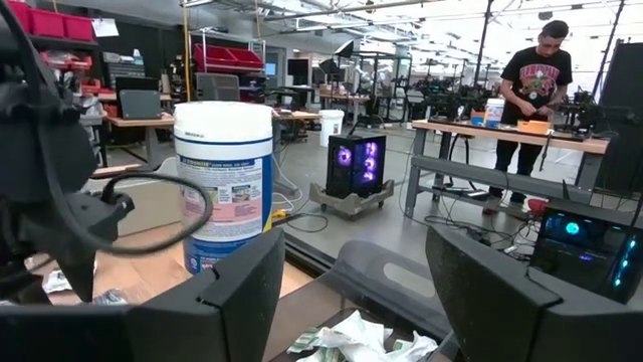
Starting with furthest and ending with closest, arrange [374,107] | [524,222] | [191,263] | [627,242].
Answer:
[374,107]
[524,222]
[627,242]
[191,263]

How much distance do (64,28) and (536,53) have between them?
335.3 centimetres

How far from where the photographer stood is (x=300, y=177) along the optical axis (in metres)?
3.663

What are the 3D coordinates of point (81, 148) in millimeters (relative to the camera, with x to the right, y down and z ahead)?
(-180, -26, 242)

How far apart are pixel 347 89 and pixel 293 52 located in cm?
108.0

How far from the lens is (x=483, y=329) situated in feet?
0.245

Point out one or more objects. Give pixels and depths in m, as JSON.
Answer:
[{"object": "white tub", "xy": [223, 181], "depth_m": 0.353}, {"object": "person", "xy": [530, 96], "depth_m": 2.490}]

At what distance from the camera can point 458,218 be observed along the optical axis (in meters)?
2.920

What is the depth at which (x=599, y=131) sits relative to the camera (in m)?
1.760

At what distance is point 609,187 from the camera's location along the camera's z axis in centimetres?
184.3

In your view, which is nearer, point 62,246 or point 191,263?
point 62,246

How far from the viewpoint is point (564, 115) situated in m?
1.900

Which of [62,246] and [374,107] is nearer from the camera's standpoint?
[62,246]

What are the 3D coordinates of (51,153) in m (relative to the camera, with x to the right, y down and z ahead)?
(-0.188, -0.020, 0.223)

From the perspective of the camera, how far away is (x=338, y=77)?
16.592 ft

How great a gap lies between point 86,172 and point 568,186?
85.64 inches

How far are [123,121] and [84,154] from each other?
97.27 inches

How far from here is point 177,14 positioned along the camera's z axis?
4.535 meters
